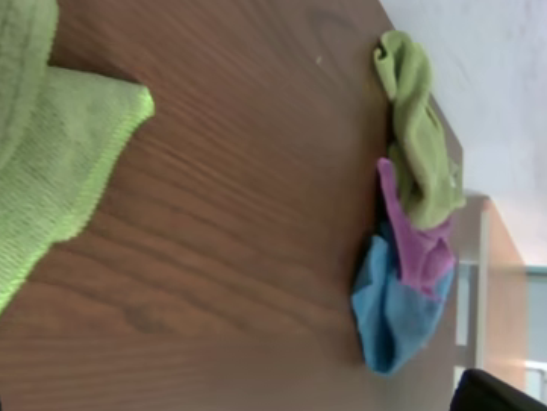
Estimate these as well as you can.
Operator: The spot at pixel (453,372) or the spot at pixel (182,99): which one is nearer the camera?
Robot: the spot at pixel (182,99)
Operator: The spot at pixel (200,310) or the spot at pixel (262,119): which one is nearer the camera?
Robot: the spot at pixel (200,310)
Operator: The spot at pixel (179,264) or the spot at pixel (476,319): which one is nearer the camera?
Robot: the spot at pixel (179,264)
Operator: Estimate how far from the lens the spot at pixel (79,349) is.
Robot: about 19.7 cm
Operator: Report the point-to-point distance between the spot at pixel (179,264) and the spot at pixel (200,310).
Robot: about 3.2 cm
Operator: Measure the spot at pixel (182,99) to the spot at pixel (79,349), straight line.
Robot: about 13.5 cm
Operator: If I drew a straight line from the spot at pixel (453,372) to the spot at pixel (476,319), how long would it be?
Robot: about 32.2 cm
